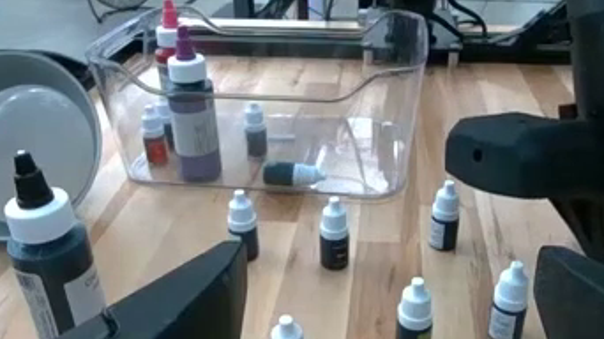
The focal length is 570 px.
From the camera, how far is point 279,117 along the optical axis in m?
0.428

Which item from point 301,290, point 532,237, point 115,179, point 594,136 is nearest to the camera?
point 594,136

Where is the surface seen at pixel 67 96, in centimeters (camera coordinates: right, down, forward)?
(-16.8, -5.3, 42.8)

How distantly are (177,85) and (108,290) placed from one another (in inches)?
6.55

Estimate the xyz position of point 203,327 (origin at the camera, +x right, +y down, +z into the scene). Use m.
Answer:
(-0.014, 0.023, 0.084)

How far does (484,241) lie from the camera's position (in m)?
0.386

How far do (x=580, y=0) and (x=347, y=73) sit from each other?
465 millimetres

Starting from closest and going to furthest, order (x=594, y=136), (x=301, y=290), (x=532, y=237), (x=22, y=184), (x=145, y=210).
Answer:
(x=594, y=136)
(x=22, y=184)
(x=301, y=290)
(x=532, y=237)
(x=145, y=210)

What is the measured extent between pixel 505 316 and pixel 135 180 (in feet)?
1.027

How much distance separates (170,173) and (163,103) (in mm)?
60

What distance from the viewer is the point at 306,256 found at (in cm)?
37.8

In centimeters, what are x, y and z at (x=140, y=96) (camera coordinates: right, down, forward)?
(-12.2, -5.6, 44.8)

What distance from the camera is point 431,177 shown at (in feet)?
1.537

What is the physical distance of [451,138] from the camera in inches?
10.08

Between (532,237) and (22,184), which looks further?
(532,237)

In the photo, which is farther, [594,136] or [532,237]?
[532,237]

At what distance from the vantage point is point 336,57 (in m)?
0.754

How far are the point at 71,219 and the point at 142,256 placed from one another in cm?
11.0

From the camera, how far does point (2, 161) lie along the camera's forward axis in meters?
0.387

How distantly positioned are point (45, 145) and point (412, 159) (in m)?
0.286

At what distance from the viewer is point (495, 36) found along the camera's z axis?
747mm

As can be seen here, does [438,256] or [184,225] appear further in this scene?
[184,225]

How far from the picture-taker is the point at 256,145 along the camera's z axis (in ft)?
1.465
